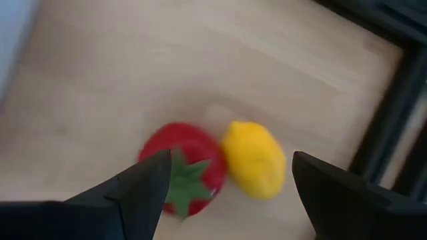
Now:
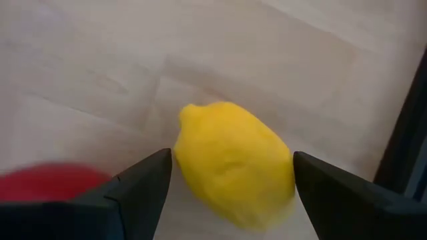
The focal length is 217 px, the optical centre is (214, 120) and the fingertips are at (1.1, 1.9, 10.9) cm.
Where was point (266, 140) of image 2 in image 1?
[274, 150]
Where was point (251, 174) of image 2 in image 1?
[267, 167]
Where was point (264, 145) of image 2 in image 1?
[273, 152]
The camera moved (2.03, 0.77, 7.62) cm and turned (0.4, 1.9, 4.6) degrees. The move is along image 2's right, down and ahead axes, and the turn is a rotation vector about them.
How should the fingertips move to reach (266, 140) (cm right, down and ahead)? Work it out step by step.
Match in image 1: (274, 150)
Lens distortion: small
With the camera's turn undone = (274, 150) rotated by (-0.4, -1.9, -4.6) degrees = (269, 147)
Parallax in y = 147 - 140 = 7 px, too small to triangulate
Depth by eye ≈ 9.7 cm
Right of the camera = (x - centre x) * depth / focal length = (266 - 214) * 9.7 / 217 = 2.3 cm
Down from the camera = (y - centre y) * depth / focal length = (140 - 120) * 9.7 / 217 = 0.9 cm
From the fingertips = (right, down, depth) - fingertips = (2.3, 0.9, 9.7) - (1.1, 1.9, 10.9) = (1.2, -1.0, -1.2) cm
Between the fingers? maybe
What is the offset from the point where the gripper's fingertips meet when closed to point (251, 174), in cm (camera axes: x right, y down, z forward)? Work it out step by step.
Match in image 1: (267, 167)
Lens distortion: small, but the shift is too small to rely on once the turn is undone
Depth by eye ≈ 9.6 cm
Right of the camera = (x - centre x) * depth / focal length = (251 - 214) * 9.6 / 217 = 1.6 cm
Down from the camera = (y - centre y) * depth / focal length = (174 - 120) * 9.6 / 217 = 2.4 cm
From the fingertips = (right, down, depth) - fingertips = (1.6, 2.4, 9.6) - (1.1, 1.9, 10.9) = (0.5, 0.5, -1.3) cm
Between the fingers? yes
